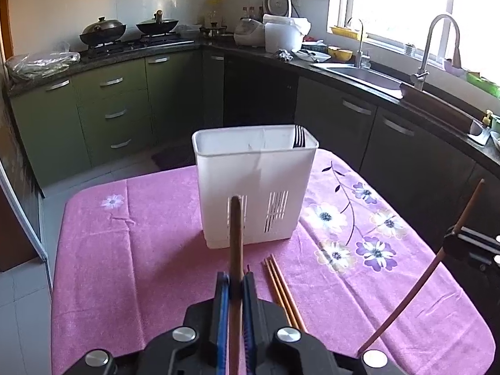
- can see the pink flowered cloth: Yes.
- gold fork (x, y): Not in the image.
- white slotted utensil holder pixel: [257, 188]
